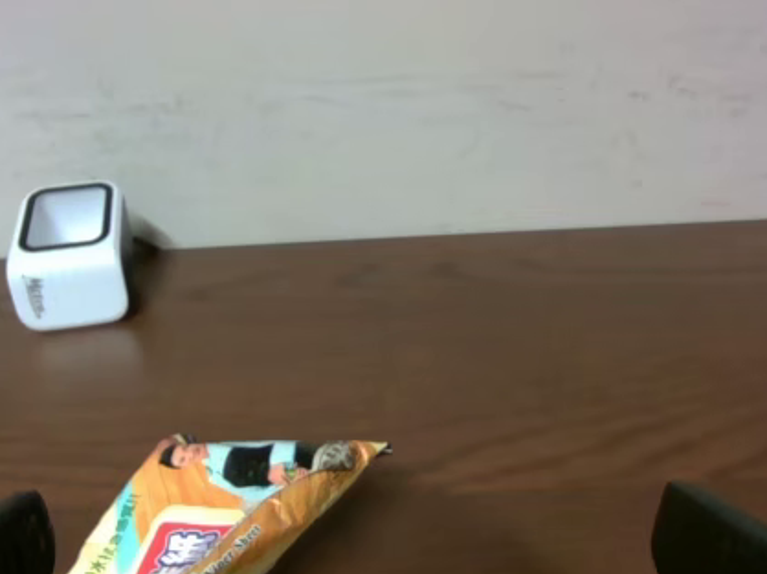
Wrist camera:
Is the yellow packet at (221,501) to your left, gripper-wise? Write 1 for yes and 0 for no.
=> 1
Would moving the gripper 6 centimetres in its pointing direction leave it still before the yellow packet at (221,501)? Write 1 for yes and 0 for no.
=> 1
